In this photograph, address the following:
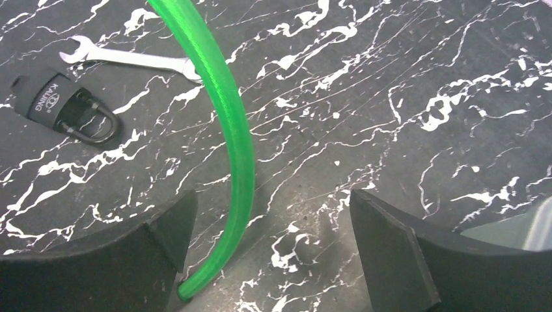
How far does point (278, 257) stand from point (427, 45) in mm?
264

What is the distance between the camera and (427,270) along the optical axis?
74 millimetres

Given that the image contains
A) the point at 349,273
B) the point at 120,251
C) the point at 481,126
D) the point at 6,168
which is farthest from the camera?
the point at 6,168

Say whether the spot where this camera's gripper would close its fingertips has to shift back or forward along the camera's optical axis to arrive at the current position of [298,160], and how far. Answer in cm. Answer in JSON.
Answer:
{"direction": "forward", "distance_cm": 12.2}

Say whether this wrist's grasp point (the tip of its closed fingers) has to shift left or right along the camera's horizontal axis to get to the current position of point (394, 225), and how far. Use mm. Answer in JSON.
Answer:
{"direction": "right", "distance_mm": 41}

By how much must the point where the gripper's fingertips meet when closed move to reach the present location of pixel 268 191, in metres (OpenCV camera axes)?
(-0.006, 0.011, 0.116)

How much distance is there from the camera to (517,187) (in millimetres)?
249

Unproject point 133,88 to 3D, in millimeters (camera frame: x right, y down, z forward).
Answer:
(-156, -77, 306)

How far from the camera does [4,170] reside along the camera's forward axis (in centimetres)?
29.1

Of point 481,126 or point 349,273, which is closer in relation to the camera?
point 349,273

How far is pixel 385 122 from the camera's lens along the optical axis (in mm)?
275

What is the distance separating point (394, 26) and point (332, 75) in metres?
0.090

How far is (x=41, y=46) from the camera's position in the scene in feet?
1.084

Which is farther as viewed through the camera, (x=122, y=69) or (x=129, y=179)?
(x=122, y=69)

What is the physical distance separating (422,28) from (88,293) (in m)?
0.353

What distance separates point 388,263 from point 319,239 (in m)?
0.155

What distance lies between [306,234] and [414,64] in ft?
0.674

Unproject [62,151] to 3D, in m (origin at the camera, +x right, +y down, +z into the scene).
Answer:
(-0.223, -0.008, 0.292)

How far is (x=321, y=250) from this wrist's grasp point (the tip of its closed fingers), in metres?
0.123

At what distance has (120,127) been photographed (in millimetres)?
294

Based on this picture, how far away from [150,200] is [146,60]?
0.156 meters

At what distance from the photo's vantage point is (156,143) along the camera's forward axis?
0.939 feet

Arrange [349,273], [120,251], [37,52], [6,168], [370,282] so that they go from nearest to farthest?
[120,251], [370,282], [349,273], [6,168], [37,52]

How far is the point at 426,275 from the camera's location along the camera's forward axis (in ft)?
0.243

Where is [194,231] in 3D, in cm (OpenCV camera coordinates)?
(-7.5, 6.7, 26.0)

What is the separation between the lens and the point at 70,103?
0.927 feet

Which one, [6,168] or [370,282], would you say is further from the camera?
[6,168]
